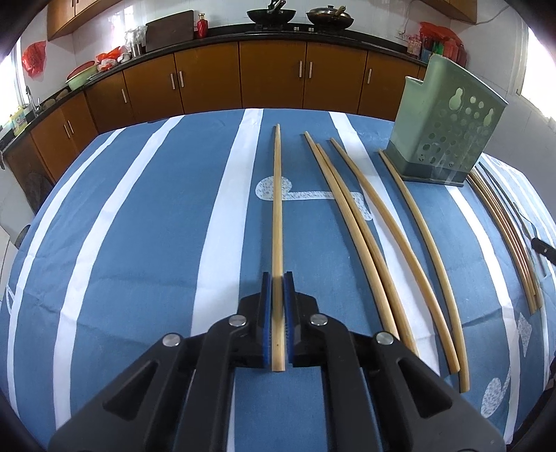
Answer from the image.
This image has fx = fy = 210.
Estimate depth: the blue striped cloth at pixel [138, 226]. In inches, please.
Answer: Roughly 6 inches.
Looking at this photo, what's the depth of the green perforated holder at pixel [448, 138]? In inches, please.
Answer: Roughly 6 inches.
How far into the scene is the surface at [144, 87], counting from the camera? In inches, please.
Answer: Roughly 37 inches.
